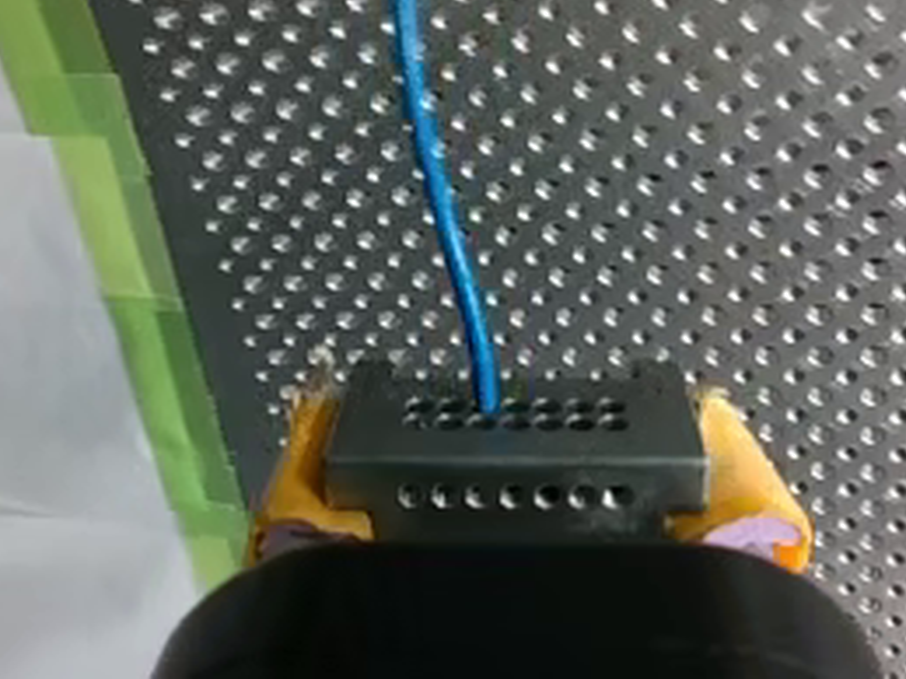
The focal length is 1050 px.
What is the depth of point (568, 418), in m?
0.12
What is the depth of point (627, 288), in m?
0.43
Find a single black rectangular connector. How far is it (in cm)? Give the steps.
Position in the image: (515, 435)
Edge pixels: (327, 450), (704, 455)
Span in pixels = sqrt((704 - 327)^2 + (455 - 450)^2) = 377 px
Physical span: about 4.1 cm
Depth = focal length * physical span / span in pixels = 1050 * 4.1 / 377 = 11.4 cm
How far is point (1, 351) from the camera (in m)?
0.54
